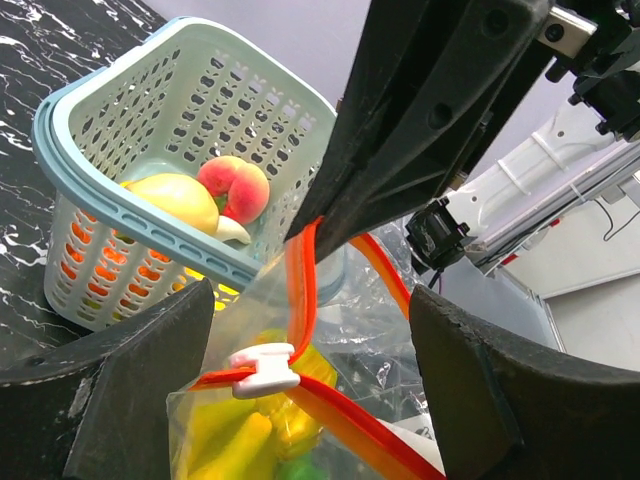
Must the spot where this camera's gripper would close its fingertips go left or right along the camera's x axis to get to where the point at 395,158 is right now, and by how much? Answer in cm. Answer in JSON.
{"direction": "right", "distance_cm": 3.3}

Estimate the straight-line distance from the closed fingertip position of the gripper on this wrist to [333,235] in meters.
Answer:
0.027

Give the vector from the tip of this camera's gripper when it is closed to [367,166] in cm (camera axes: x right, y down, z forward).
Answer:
(2.3, -4.8, 0.2)

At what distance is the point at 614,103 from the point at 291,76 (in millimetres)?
348

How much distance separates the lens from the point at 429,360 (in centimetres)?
12.4

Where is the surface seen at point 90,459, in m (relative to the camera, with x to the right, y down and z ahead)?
(-0.041, 0.040, 0.072)

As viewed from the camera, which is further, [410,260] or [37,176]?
[410,260]

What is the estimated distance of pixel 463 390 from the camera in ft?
0.313

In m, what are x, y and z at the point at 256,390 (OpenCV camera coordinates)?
(-0.016, 0.042, 0.112)

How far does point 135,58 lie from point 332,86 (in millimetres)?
540

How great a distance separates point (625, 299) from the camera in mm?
1956

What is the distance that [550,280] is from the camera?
2278mm

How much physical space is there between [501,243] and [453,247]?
15.06 inches

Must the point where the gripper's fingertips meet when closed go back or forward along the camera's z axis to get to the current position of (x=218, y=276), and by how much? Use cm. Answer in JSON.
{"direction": "forward", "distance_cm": 5.2}

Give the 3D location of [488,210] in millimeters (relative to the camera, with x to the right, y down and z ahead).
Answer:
(234, -43, 520)

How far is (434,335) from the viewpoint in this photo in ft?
0.387

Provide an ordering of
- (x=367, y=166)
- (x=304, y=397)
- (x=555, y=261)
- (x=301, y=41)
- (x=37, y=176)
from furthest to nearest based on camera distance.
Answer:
(x=555, y=261), (x=301, y=41), (x=37, y=176), (x=367, y=166), (x=304, y=397)

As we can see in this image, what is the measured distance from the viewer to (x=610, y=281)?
2.042 meters

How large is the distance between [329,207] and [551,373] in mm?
108

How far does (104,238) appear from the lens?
0.219 meters

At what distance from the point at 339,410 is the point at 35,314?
281mm

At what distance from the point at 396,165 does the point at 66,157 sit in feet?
0.501

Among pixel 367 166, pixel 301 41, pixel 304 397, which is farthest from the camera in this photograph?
pixel 301 41

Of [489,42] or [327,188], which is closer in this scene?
[489,42]

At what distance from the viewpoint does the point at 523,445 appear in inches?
2.69

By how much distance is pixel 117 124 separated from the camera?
1.019 ft
